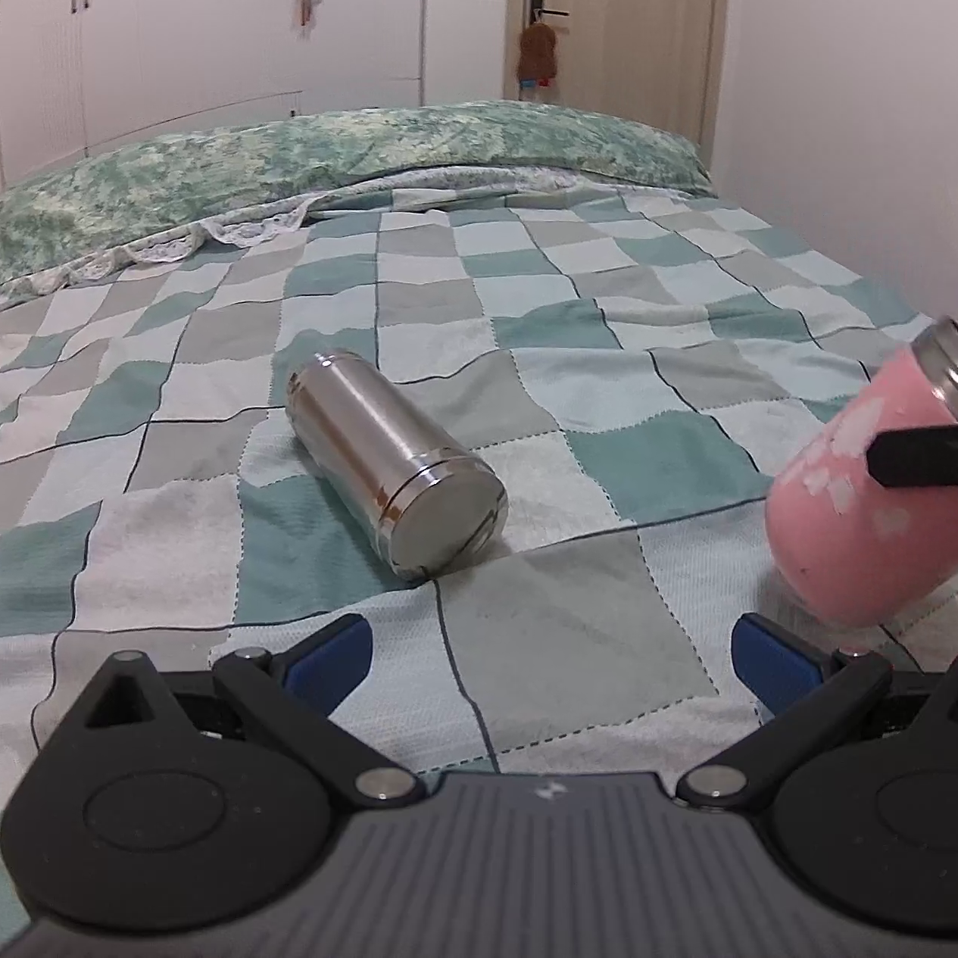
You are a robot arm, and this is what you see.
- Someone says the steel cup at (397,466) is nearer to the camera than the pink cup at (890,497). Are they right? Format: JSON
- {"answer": "no"}
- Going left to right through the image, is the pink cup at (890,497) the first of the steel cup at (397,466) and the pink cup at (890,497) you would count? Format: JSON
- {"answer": "no"}
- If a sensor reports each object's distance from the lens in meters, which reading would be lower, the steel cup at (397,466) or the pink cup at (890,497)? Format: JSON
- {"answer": "the pink cup"}
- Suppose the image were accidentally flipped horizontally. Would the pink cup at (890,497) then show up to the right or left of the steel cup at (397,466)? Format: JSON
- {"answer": "left"}
